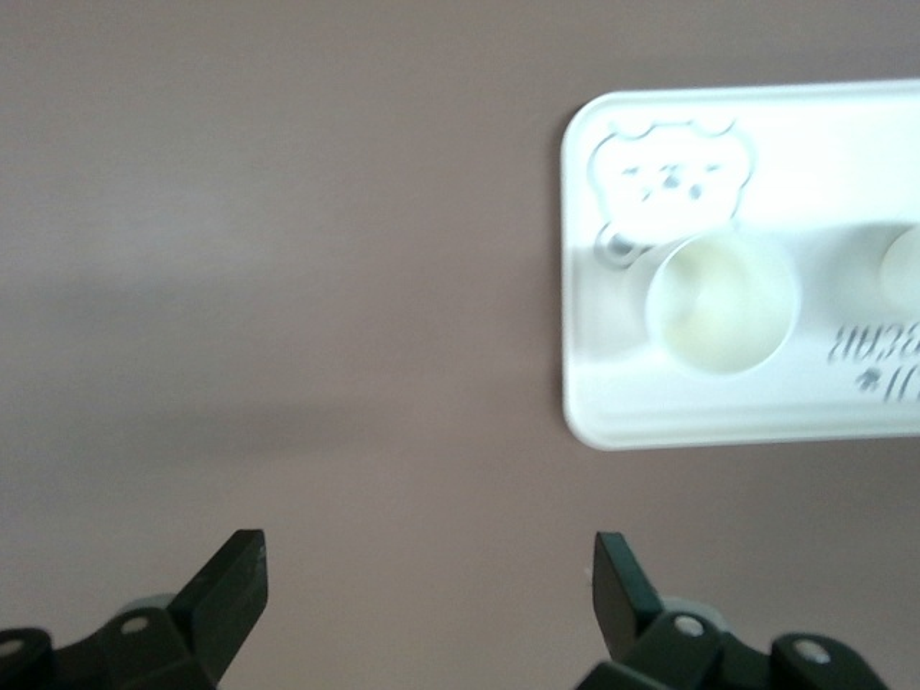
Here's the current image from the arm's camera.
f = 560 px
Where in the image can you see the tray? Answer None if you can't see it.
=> (805,143)
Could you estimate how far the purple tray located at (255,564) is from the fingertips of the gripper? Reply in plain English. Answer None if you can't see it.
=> None
